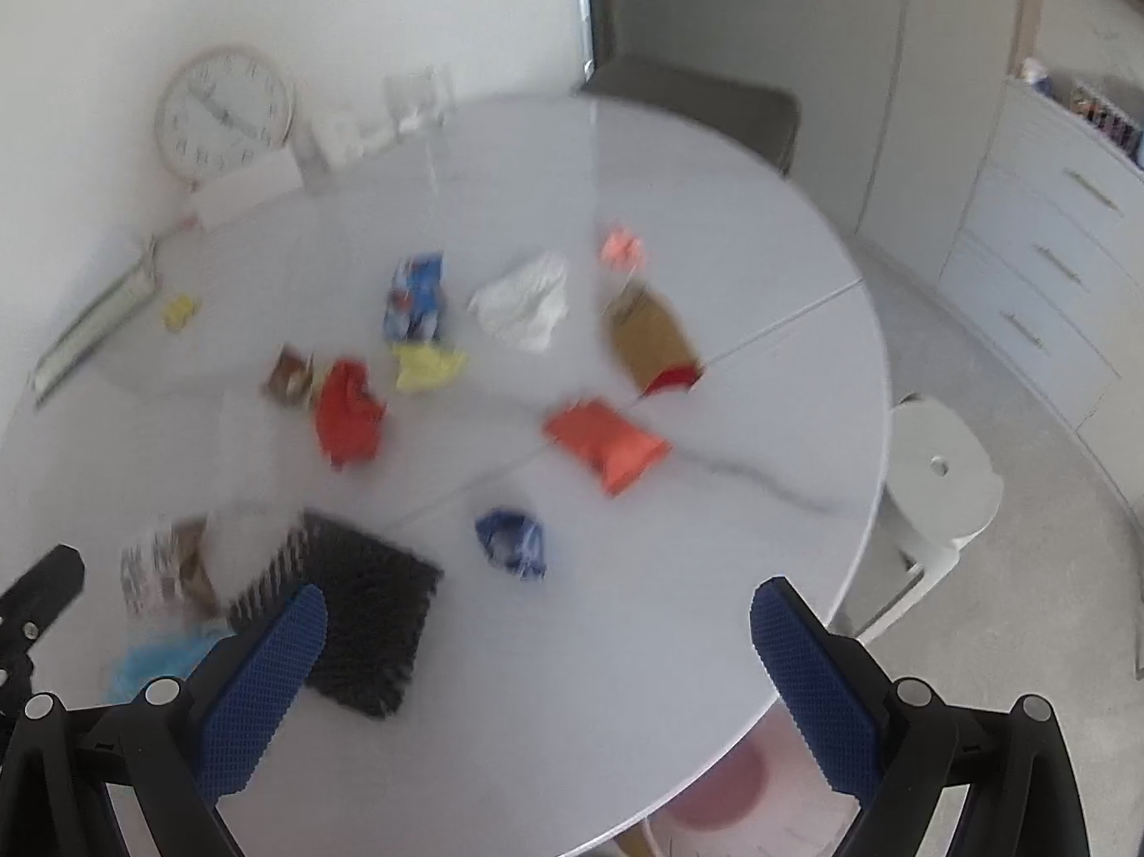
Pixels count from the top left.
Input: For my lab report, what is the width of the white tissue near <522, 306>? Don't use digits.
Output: Eight centimetres.
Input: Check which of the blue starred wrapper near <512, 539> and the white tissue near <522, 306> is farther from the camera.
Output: The white tissue.
